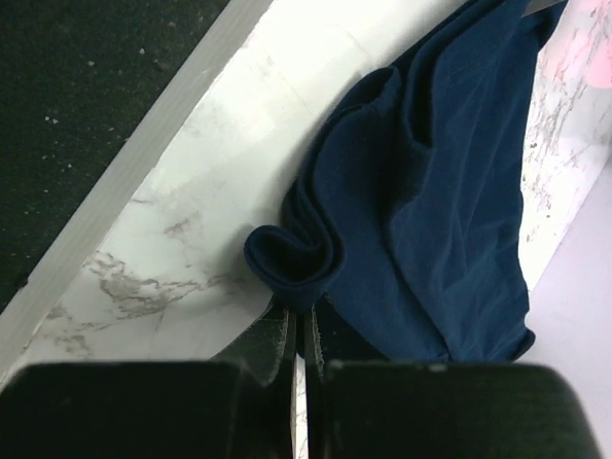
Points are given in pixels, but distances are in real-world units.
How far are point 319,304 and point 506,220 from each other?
0.24 metres

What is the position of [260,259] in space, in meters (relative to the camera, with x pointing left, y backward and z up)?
(0.014, -0.124, -0.009)

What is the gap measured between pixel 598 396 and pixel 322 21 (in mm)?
704

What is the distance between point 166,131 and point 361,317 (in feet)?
0.43

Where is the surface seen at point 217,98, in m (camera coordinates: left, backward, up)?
(0.022, -0.102, 0.033)

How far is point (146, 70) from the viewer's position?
10.0 cm

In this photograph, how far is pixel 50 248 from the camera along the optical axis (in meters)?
0.10

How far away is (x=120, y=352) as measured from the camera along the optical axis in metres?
0.11

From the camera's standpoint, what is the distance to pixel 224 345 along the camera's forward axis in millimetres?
143

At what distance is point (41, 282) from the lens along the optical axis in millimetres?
95

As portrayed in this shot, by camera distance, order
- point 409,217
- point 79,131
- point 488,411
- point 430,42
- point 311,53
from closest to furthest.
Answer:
point 488,411 → point 79,131 → point 311,53 → point 430,42 → point 409,217

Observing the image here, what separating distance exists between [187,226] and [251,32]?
0.05 metres

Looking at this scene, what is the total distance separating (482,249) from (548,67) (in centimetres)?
13.5

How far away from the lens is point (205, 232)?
11.6 centimetres

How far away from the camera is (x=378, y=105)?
142 mm

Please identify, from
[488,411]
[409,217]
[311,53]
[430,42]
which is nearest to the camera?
[488,411]

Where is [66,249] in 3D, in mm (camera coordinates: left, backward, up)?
(58, -97, -5)

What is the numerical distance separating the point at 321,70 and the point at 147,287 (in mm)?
82

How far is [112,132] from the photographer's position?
10.0cm

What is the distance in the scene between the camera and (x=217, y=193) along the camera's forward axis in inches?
4.50

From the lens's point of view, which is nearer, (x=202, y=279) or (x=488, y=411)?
(x=488, y=411)

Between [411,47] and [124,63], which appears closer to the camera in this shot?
[124,63]

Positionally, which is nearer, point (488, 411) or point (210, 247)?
point (488, 411)
